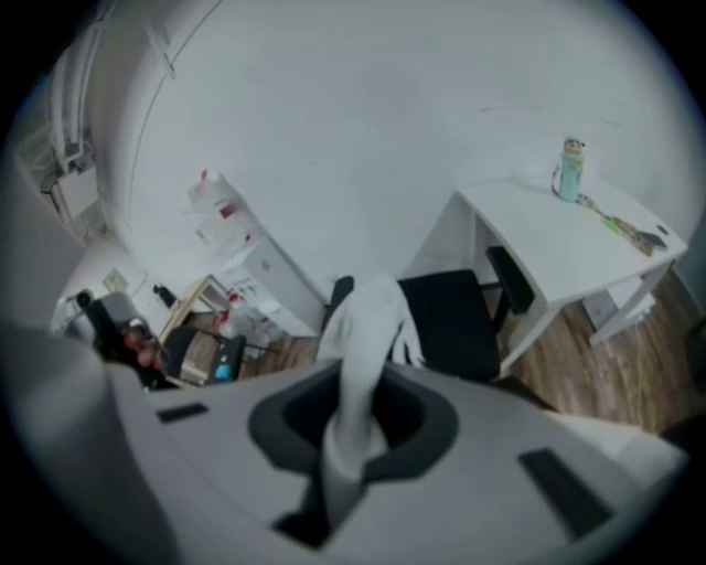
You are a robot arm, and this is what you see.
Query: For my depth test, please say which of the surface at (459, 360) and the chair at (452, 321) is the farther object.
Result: the chair at (452, 321)
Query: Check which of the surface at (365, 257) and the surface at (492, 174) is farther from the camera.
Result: the surface at (365, 257)
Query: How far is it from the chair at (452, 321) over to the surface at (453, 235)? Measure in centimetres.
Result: around 48 centimeters
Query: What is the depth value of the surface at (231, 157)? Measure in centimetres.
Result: around 64 centimeters
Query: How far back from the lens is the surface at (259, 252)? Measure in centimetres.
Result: around 92 centimeters
